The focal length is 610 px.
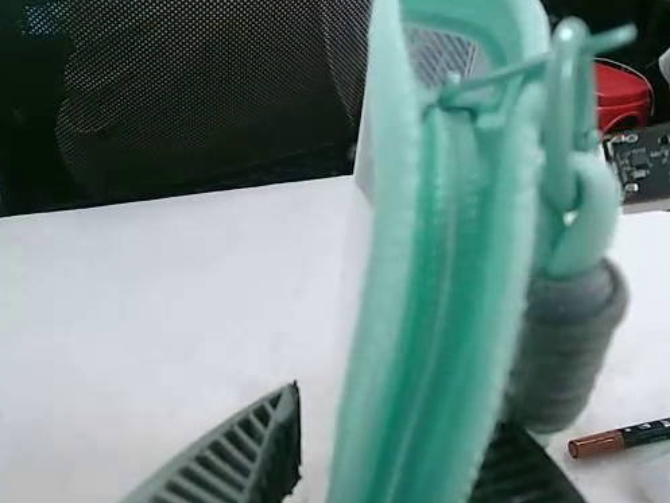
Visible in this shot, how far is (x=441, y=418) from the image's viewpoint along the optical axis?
9.3 cm

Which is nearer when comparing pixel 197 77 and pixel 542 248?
pixel 542 248

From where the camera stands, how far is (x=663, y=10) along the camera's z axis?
1.841 metres

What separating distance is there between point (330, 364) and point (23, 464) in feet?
0.510

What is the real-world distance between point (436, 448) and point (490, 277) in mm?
28

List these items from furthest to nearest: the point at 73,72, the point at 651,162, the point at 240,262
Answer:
the point at 73,72 > the point at 240,262 > the point at 651,162

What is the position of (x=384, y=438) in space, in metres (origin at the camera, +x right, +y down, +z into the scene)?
(0.008, 0.030, 0.096)

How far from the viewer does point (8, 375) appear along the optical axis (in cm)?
31.7

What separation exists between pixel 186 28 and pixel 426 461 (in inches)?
21.14

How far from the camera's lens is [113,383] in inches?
12.44

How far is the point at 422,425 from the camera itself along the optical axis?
0.309 ft

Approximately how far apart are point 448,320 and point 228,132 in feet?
2.018

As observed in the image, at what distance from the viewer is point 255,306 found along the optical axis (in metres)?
0.373

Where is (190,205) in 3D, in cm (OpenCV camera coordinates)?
(-11.0, -3.5, 46.6)

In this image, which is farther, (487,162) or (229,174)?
(229,174)

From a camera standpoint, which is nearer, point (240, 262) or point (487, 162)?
point (487, 162)

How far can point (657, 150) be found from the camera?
0.205 meters

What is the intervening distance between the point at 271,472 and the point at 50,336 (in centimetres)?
28.2

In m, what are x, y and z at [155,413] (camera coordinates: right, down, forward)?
(-0.090, 0.081, 0.301)

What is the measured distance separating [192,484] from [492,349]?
5.2 cm

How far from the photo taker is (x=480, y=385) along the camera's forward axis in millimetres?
91

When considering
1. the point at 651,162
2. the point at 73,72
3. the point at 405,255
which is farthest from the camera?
the point at 73,72

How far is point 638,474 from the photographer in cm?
27.3
